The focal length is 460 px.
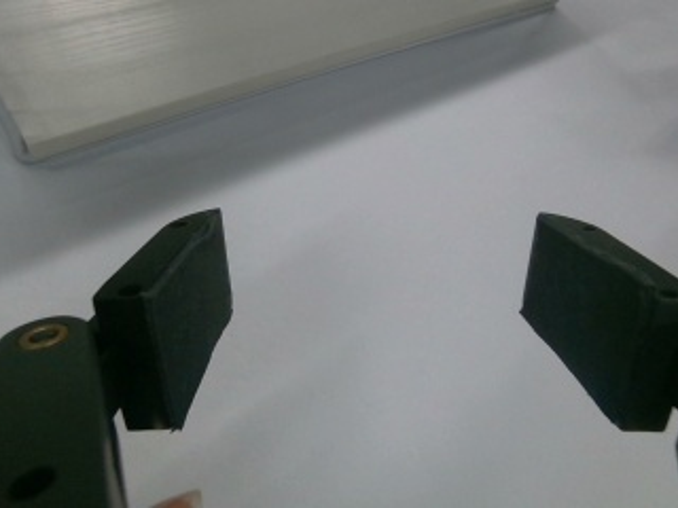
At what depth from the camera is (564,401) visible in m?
0.203

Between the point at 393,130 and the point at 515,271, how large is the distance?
0.339 feet

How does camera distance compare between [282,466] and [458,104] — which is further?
[458,104]

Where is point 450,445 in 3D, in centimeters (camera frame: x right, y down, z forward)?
(4.4, 7.6, 18.1)

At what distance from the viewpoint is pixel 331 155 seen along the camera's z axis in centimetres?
24.0

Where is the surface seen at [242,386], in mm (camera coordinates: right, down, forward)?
(-36, 50, 174)

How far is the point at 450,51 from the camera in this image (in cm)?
31.1

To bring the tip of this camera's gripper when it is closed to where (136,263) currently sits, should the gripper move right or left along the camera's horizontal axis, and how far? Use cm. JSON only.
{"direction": "left", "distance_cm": 4.3}

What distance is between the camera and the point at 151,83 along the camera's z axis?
21.6 centimetres

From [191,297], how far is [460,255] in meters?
0.167

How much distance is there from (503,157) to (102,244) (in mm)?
218

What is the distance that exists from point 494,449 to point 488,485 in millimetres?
14

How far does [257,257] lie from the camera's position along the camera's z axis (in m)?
0.202

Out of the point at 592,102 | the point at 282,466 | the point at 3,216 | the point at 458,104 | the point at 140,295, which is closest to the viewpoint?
the point at 140,295

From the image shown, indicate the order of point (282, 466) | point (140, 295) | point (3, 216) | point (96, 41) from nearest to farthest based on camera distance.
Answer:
point (140, 295) < point (282, 466) < point (3, 216) < point (96, 41)

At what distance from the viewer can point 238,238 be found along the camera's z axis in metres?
0.205

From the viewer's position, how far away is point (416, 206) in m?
0.238

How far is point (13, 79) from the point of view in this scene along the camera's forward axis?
20.0 centimetres

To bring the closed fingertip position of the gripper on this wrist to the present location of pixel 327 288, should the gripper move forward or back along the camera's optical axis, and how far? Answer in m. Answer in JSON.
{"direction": "forward", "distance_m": 0.095}

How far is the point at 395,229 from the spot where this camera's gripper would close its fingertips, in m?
0.122

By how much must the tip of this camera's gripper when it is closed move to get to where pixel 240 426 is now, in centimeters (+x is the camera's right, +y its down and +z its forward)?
(-4.2, 6.7, 5.9)

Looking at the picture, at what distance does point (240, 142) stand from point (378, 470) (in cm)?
16.2

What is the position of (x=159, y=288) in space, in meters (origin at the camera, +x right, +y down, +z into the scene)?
(-0.029, 0.006, 0.076)

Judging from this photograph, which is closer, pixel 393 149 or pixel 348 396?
pixel 348 396

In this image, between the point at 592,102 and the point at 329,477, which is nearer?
the point at 329,477

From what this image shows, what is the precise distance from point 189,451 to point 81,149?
0.137 meters

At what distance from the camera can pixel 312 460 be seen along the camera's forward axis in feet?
0.547
